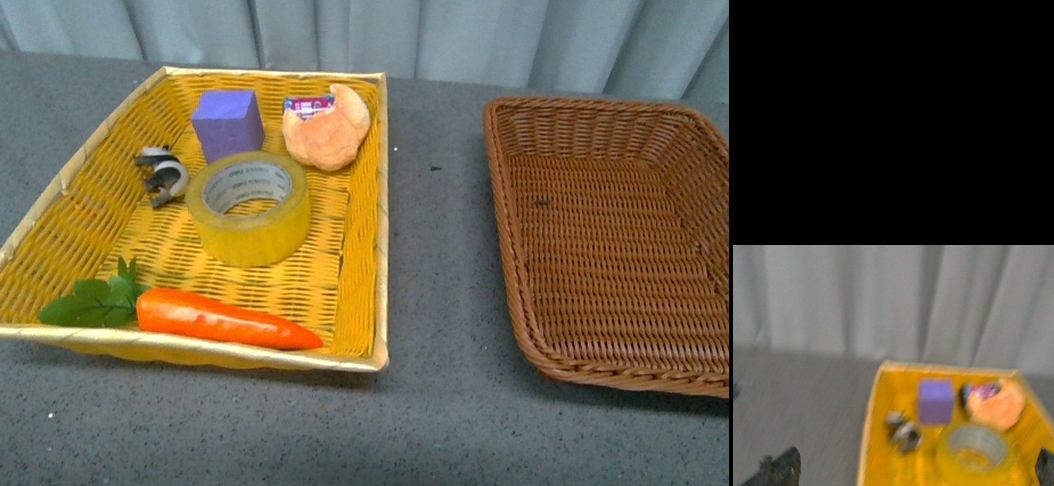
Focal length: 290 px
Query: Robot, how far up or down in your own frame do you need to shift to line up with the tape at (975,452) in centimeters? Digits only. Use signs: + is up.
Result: -24.3
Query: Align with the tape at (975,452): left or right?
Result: right
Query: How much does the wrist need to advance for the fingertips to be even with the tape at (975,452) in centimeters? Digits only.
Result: 28.0
